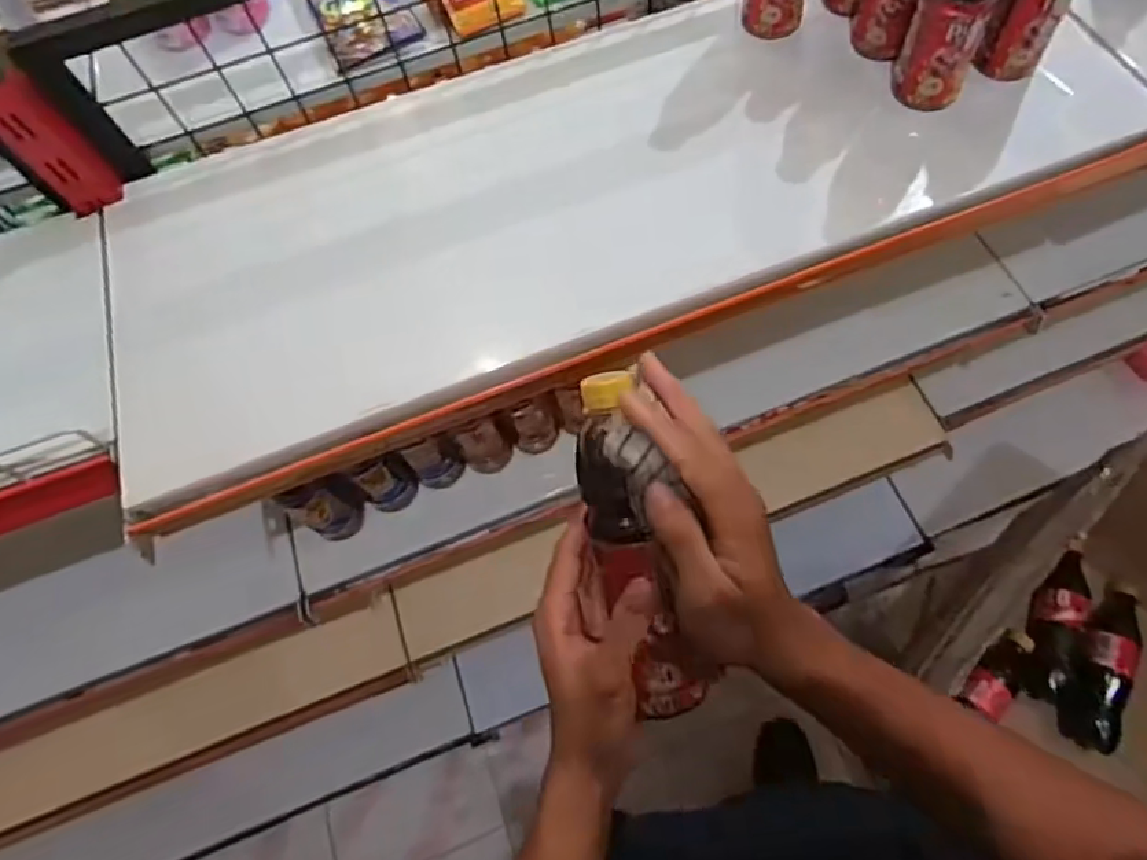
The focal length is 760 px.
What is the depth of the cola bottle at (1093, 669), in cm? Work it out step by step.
Endpoints: (1121, 589), (1081, 748)
Real size ≈ 20.4 cm
Apparent size = √((1121 - 1081)² + (748 - 589)²) = 164 px
Distance from the camera = focal length · real size / apparent size = 760 · 20.4 / 164 = 94.5 cm
